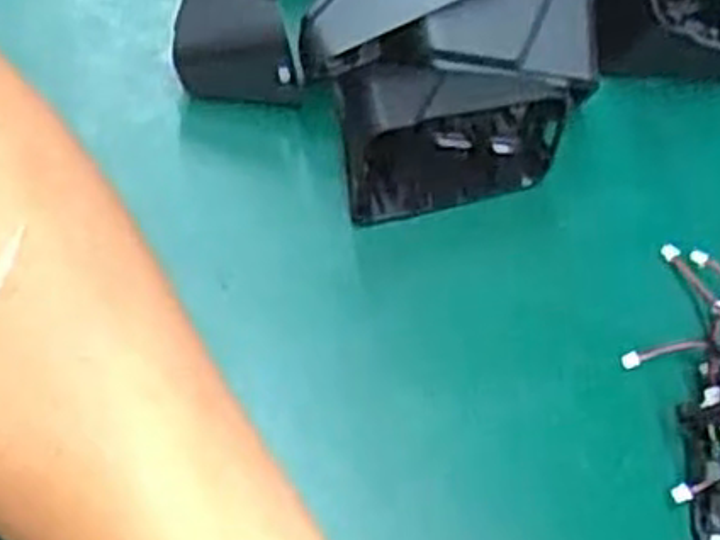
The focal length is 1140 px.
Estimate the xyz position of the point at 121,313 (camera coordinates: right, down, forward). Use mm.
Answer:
(-61, 11, 289)

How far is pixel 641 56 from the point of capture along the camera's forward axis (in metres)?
0.418

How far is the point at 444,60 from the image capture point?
0.374 meters

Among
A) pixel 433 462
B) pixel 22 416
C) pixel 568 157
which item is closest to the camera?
pixel 22 416

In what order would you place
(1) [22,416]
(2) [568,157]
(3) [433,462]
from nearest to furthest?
(1) [22,416] → (3) [433,462] → (2) [568,157]

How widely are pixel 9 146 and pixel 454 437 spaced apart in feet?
0.531

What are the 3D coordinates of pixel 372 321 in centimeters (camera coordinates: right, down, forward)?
(0.4, 1.7, 36.7)

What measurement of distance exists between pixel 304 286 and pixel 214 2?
9.6cm

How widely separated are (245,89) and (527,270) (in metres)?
0.112

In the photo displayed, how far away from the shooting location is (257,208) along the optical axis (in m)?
0.380

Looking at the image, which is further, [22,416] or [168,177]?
[168,177]

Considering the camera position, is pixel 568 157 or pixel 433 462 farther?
pixel 568 157

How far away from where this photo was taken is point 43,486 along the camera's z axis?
0.271 meters

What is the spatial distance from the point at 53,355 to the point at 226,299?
9.4 centimetres

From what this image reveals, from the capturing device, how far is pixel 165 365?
0.287 metres

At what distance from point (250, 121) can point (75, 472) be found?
0.163m

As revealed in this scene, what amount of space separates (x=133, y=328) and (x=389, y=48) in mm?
136

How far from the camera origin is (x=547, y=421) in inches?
14.24

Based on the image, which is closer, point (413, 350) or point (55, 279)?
point (55, 279)

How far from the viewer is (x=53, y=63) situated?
401 mm

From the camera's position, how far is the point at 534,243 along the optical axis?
1.264 feet

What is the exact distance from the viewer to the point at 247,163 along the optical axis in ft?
1.276

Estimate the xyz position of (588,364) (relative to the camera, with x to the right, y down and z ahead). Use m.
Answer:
(0.072, 0.030, 0.369)
